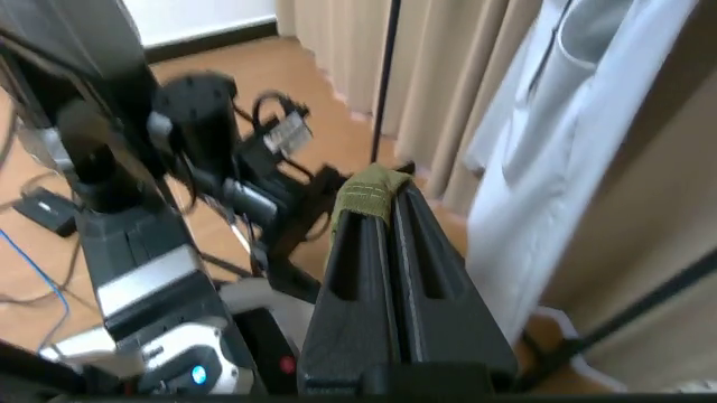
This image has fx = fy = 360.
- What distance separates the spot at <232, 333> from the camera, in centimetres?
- 50.3 cm
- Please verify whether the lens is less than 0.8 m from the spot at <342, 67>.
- No
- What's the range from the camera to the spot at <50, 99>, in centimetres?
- 41.8 cm
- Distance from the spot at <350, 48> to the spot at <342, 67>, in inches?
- 4.6 in
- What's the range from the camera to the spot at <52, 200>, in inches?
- 45.4 in
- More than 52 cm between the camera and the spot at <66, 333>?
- Yes
